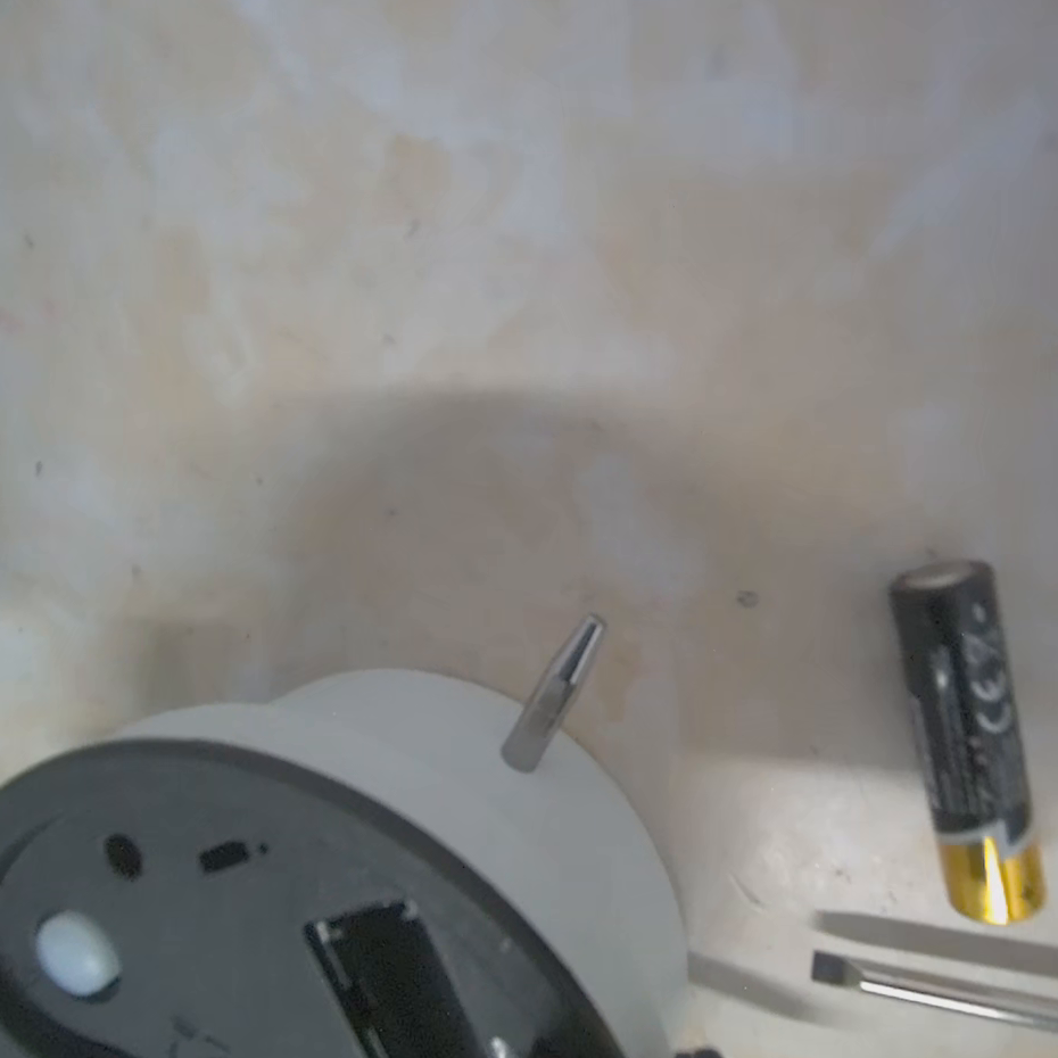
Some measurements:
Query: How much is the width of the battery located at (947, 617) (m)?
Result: Approx. 0.014 metres.
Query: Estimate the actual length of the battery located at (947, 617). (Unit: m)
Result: Approx. 0.050 metres.
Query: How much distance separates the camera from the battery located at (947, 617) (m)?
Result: Approx. 0.104 metres.
